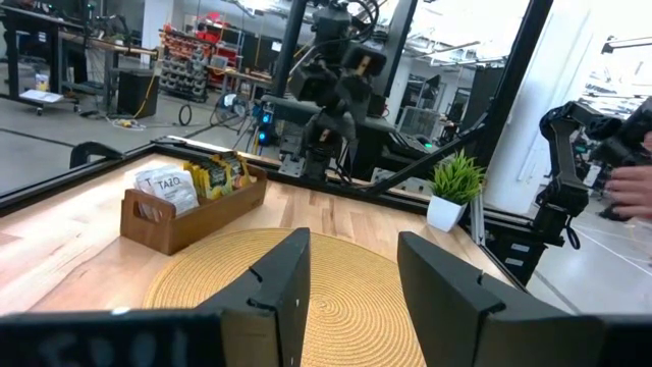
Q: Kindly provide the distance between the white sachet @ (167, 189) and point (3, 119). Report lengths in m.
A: 2.96
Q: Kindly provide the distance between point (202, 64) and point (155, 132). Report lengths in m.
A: 1.26
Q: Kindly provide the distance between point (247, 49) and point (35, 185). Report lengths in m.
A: 3.83
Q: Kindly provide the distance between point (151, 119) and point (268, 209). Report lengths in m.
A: 3.16
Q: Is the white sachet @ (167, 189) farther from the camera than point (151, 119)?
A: no
